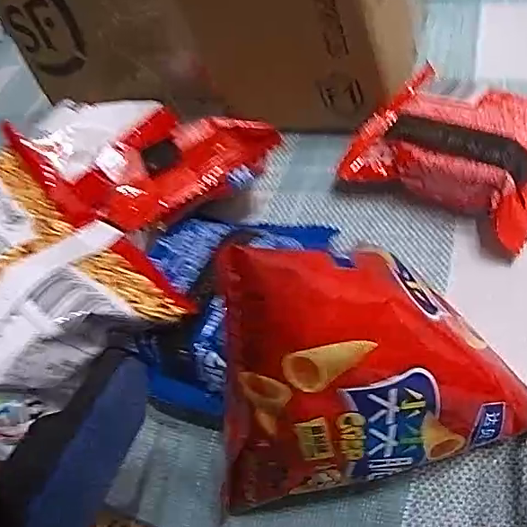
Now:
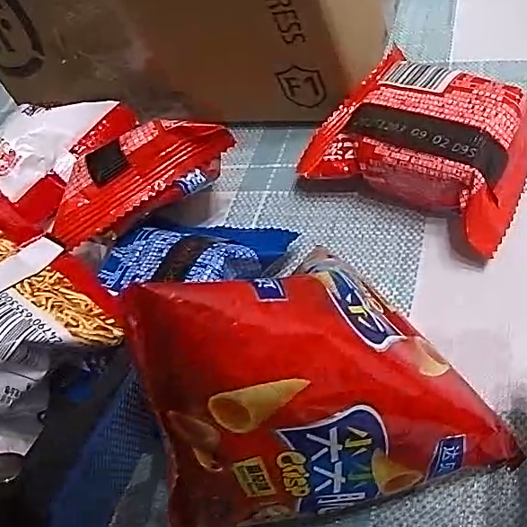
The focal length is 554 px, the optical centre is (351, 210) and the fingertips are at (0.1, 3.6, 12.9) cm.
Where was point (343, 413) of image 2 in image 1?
[403, 375]
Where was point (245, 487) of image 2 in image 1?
[305, 449]
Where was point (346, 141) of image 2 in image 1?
[384, 146]
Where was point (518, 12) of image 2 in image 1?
out of view
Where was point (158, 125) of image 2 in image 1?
[212, 123]
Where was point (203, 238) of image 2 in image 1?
[249, 231]
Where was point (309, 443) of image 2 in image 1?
[369, 404]
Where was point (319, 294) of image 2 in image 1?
[382, 267]
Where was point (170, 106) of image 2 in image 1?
[211, 110]
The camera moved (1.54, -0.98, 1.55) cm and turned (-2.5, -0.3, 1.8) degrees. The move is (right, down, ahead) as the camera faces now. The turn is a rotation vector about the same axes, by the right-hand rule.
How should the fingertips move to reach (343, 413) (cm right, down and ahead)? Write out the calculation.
Same point in image 1: (403, 375)
Lens distortion: small
Corrected for the turn = (403, 375) rotated by (2.5, 0.3, -1.8) degrees = (410, 347)
Shift in x = 410 - 343 = 67 px
Pixels from centre = 410 - 351 = 59 px
Depth = (focal length * move right - pixels from centre * move ahead) / shift = (554 * 1.54 - 59 * 1.55) / 67 = (853.16 - 91.45) / 67 = 761.71 / 67 = 11.4 cm
Right of the camera ~ -0.2 cm
Down from the camera ~ 4.4 cm
Offset = (right, down, depth) - fingertips = (-0.2, 4.4, 11.4) - (0.1, 3.6, 12.9) = (-0.3, 0.8, -1.5) cm
Would the fingertips close on that exact spot? yes
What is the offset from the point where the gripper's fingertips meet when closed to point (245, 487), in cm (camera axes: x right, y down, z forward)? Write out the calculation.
Same point in image 1: (305, 449)
Lens distortion: too large to triangulate
Estimated depth ~ 11.3 cm
Right of the camera ~ -2.4 cm
Down from the camera ~ 6.3 cm
Offset = (right, down, depth) - fingertips = (-2.4, 6.3, 11.3) - (0.1, 3.6, 12.9) = (-2.5, 2.7, -1.6) cm
Would the fingertips close on that exact spot? no
